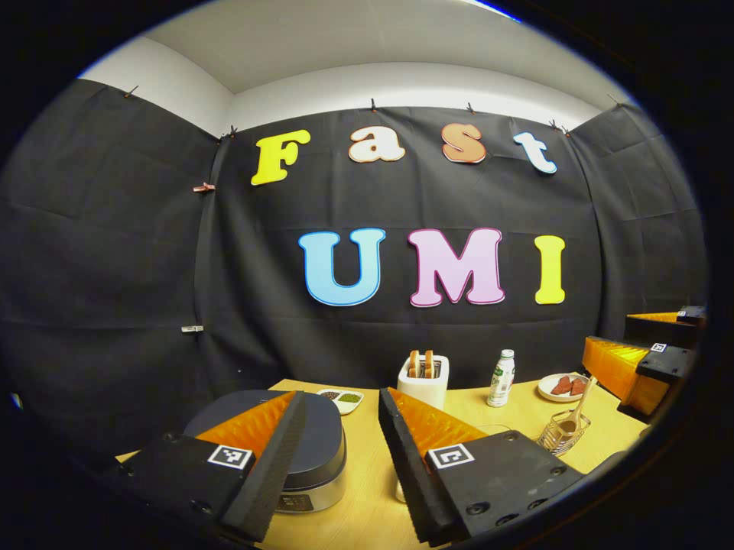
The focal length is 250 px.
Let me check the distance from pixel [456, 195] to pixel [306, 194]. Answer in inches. 23.4
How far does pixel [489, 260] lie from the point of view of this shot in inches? 32.2
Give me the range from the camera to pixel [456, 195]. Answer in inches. 33.5
